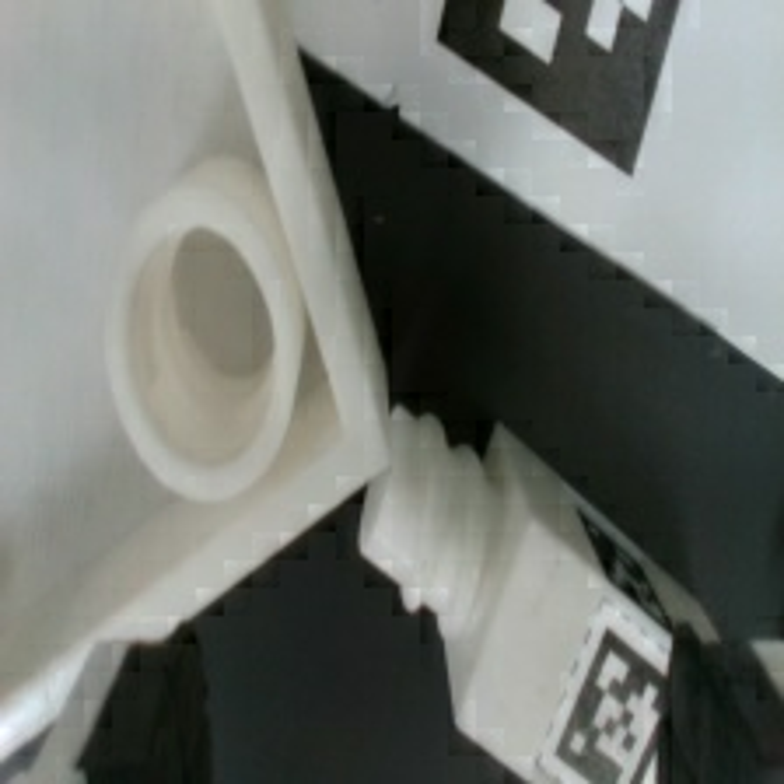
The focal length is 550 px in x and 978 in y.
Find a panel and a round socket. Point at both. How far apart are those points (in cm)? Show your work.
Panel: pixel (106, 176), depth ≈ 12.2 cm
Round socket: pixel (211, 334), depth ≈ 12.6 cm
Offset across the image ≈ 2.9 cm
Depth offset = 12.6 − 12.2 = 0.4 cm
Straight-line distance = √(offset across the image² + depth offset²) = √(2.9² + 0.4²) = 2.9 cm
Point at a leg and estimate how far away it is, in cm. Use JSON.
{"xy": [526, 603], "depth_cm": 11.3}
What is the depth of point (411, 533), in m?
0.117
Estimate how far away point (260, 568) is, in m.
0.142
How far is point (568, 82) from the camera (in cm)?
12.3
